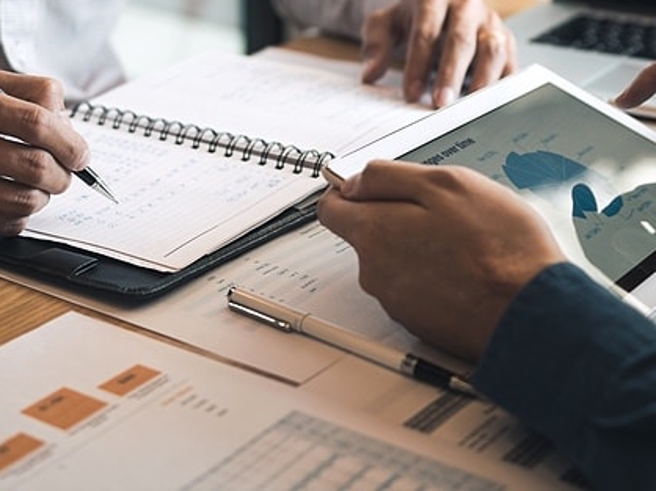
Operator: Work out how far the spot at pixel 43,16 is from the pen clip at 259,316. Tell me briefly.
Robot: About 478 millimeters.
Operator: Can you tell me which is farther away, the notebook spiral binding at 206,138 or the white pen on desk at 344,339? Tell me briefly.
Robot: The notebook spiral binding sits farther back.
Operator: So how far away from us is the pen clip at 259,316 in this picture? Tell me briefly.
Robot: Roughly 902 millimeters from the viewpoint.
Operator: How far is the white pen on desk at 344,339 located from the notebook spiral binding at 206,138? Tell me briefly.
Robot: approx 222 millimeters
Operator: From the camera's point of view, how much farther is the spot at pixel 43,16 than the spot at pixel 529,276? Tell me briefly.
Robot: About 493 millimeters.
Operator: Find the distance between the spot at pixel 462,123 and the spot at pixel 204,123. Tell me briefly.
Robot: Best guess: 197 millimeters.
